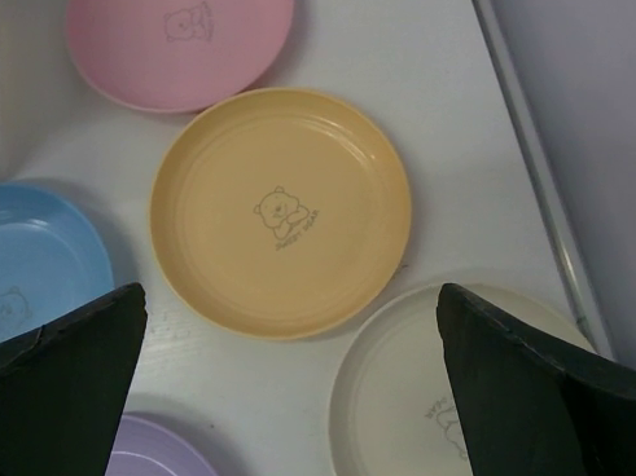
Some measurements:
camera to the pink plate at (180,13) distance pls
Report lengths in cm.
45.8

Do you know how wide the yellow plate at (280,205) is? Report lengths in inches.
7.7

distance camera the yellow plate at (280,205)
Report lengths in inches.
16.0

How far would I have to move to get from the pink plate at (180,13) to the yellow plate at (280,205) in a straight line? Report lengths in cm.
20.6

